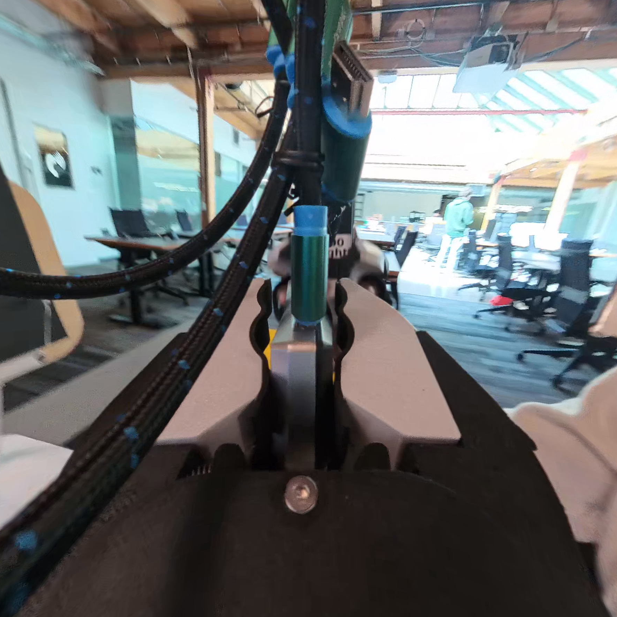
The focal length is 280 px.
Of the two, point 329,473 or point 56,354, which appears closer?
point 329,473

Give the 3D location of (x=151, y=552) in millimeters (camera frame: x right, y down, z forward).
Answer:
(-24, 37, 43)

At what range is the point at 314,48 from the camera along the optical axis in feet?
0.23

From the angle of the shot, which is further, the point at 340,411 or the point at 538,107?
the point at 538,107

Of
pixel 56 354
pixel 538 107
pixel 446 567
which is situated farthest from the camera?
pixel 538 107

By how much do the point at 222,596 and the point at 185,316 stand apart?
117.80 inches

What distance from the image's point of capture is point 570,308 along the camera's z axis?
6.941 feet

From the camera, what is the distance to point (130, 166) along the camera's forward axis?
4.78 metres

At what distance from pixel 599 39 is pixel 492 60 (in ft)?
4.50

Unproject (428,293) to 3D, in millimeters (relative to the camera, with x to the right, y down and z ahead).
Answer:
(1888, -246, 4440)

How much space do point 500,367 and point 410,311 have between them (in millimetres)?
1322

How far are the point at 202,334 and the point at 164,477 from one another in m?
0.03

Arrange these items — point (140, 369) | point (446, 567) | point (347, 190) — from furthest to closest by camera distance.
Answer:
1. point (140, 369)
2. point (347, 190)
3. point (446, 567)

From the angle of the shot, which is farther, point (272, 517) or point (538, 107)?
point (538, 107)

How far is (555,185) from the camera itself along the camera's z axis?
497.2 centimetres

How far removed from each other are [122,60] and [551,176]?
287.61 inches

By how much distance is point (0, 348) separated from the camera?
0.31 metres

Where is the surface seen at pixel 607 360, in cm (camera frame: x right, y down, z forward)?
(233.1, 39.9, 223.4)

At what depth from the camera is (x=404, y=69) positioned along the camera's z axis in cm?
345.7

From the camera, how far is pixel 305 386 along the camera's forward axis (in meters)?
0.08

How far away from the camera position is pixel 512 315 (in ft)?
11.99

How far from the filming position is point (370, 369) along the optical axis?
0.261ft

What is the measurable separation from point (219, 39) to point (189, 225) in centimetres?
259.3
